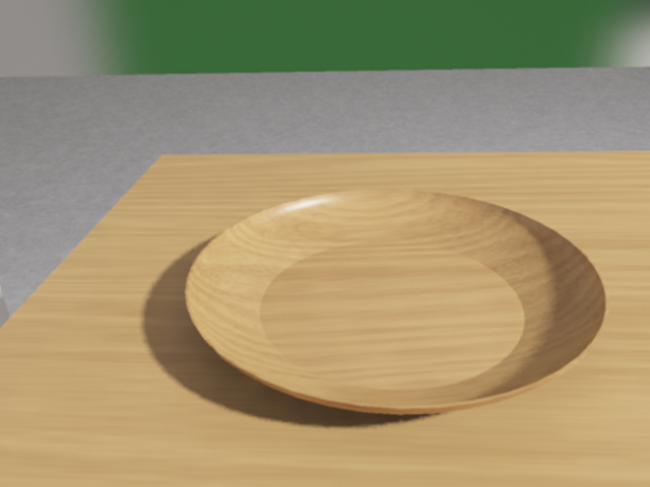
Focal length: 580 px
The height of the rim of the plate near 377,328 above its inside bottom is 28mm.
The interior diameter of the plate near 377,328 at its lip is 256mm.
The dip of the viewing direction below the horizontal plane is 28°.
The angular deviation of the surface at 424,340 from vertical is 90°.
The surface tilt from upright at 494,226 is 55°.
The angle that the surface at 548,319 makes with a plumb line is 65°.
